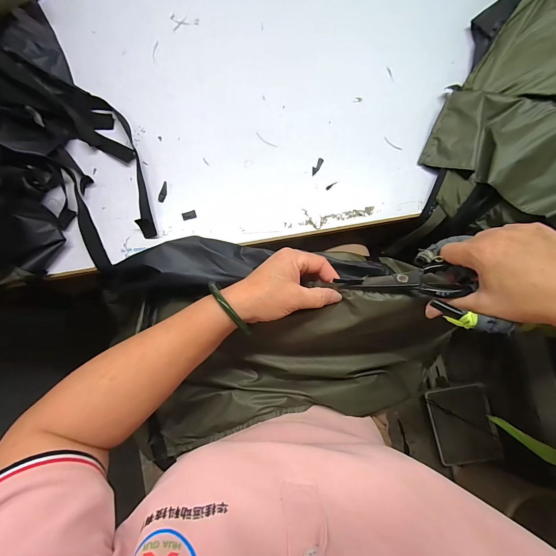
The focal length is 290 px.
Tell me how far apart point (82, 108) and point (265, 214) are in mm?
296

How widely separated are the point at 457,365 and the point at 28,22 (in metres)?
1.586

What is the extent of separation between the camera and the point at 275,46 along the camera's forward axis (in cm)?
45.2

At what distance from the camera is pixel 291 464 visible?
0.248 m

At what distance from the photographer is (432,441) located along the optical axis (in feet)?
3.606

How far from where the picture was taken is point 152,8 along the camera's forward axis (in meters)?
0.443

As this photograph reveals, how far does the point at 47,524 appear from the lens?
181 mm

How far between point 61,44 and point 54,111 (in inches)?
4.85

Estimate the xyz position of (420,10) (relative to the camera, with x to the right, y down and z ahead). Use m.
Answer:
(0.245, -0.461, 0.495)

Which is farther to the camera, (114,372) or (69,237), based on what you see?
(69,237)

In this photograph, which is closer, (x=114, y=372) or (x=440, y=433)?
(x=114, y=372)

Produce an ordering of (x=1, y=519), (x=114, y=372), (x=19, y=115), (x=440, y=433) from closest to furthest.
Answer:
(x=1, y=519) < (x=114, y=372) < (x=19, y=115) < (x=440, y=433)

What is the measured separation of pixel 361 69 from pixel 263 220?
0.295 m

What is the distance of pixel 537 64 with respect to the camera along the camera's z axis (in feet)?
1.295

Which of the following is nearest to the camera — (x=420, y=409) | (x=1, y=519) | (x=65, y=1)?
(x=1, y=519)

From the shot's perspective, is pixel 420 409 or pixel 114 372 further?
pixel 420 409

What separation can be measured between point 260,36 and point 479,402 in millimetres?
1209

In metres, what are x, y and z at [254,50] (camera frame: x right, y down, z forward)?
(-0.037, -0.354, 0.448)

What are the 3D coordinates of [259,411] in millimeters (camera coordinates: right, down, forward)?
(-24, 175, 379)

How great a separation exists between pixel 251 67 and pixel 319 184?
21.2 cm

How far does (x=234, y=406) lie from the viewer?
1.247 feet

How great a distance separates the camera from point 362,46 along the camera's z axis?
465 millimetres

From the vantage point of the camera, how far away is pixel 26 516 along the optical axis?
0.181m
